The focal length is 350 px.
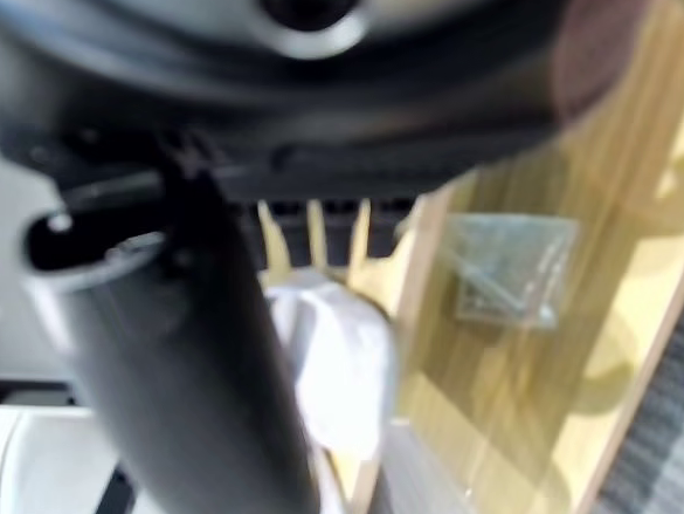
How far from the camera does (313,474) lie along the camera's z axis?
0.349 ft

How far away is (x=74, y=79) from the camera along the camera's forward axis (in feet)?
0.149

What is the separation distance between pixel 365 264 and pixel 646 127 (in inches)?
7.47

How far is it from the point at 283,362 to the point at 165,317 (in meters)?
0.038

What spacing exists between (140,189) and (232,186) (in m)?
0.018

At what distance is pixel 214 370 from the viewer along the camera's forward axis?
0.072 m

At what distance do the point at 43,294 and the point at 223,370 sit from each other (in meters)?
0.035

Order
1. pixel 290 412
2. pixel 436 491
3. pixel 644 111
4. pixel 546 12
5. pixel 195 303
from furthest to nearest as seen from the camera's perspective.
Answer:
pixel 436 491, pixel 644 111, pixel 290 412, pixel 195 303, pixel 546 12

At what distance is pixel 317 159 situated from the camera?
6.5 centimetres

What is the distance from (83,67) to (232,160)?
0.97 inches

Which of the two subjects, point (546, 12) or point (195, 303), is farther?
point (195, 303)

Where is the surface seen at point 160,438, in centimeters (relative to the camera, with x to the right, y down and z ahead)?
(-3.9, 3.9, 7.3)

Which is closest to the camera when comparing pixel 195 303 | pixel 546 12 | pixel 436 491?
pixel 546 12

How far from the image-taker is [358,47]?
4.6cm

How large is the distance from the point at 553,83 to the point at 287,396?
8.6 cm

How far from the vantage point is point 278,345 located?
0.296 feet

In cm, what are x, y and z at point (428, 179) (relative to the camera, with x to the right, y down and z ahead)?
(1.8, -1.6, 7.4)

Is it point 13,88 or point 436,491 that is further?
point 436,491

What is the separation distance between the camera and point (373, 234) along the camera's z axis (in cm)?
11.5

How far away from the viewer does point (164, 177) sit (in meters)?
0.062

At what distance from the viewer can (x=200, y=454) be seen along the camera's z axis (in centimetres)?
7.6

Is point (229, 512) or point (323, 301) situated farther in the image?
point (323, 301)

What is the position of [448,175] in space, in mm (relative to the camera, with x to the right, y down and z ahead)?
(22, -17, 72)
